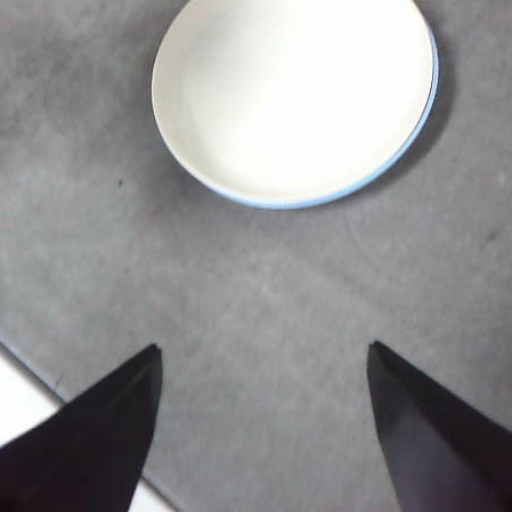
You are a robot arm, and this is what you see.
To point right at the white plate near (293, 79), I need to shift 2.4 centimetres to the right and 4.2 centimetres up.
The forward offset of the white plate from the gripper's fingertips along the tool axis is 31.3 centimetres.
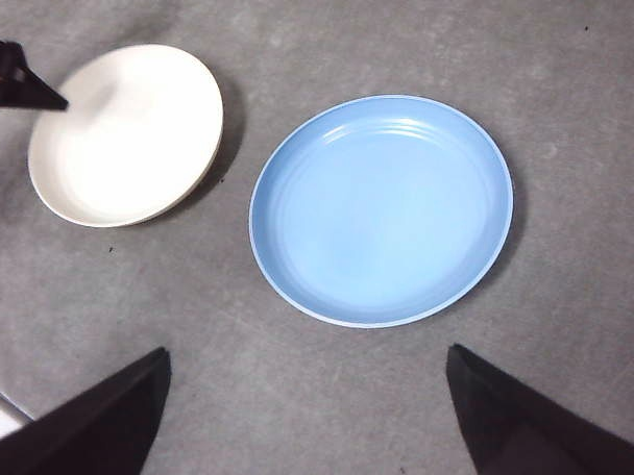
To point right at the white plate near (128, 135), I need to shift 18.6 centimetres to the left and 0.4 centimetres up.
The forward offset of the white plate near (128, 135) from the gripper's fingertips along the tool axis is 39.4 centimetres.
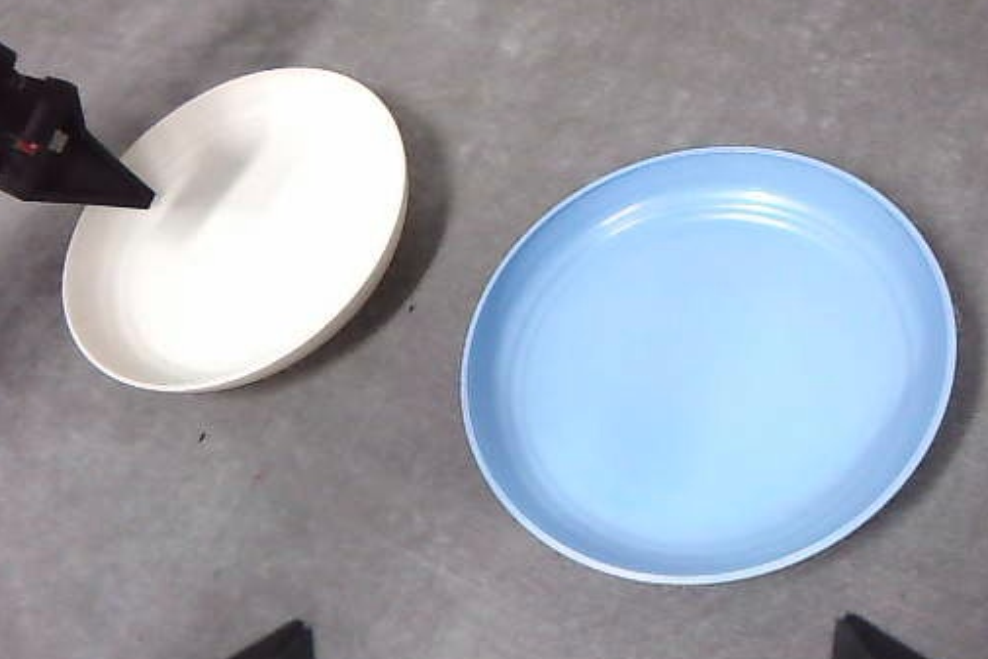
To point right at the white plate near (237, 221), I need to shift 18.5 centimetres to the left and 0.5 centimetres up.
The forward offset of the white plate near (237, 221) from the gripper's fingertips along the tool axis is 39.5 centimetres.
